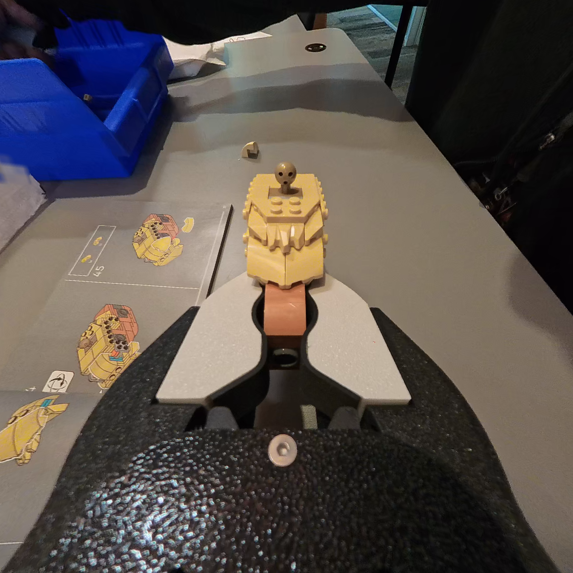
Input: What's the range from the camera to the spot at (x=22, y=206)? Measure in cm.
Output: 23.3 centimeters.
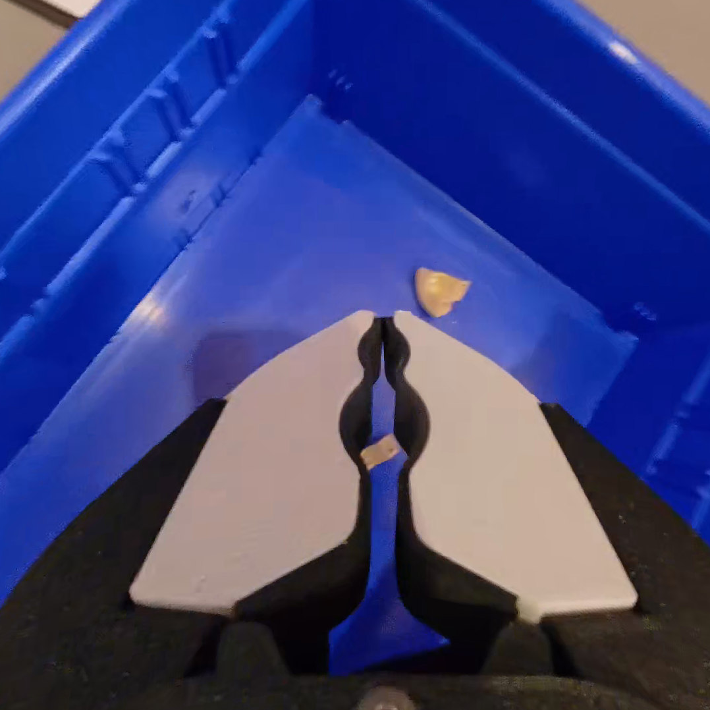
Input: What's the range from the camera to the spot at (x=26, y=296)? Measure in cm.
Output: 15.7 centimeters.
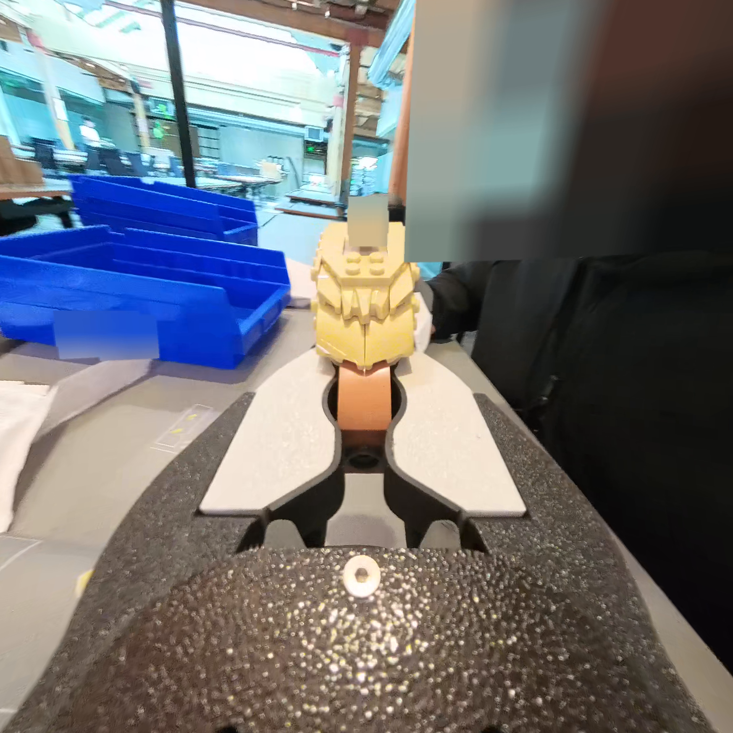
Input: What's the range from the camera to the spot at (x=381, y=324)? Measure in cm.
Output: 10.0 centimeters.
